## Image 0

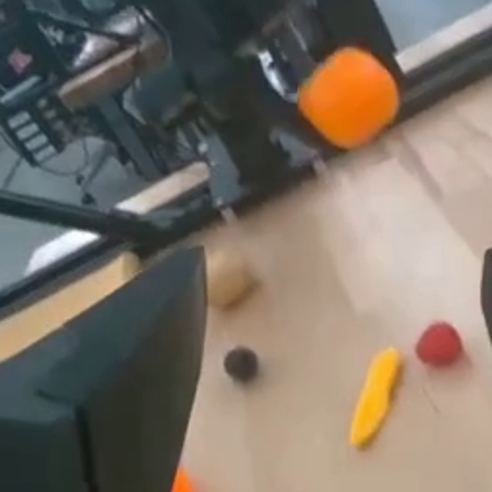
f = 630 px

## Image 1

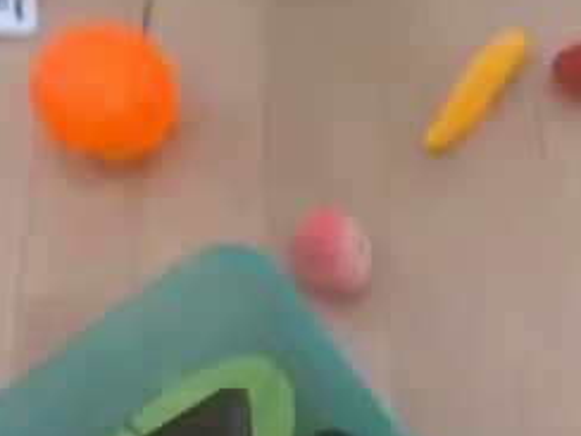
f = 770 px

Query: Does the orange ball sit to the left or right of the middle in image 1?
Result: left
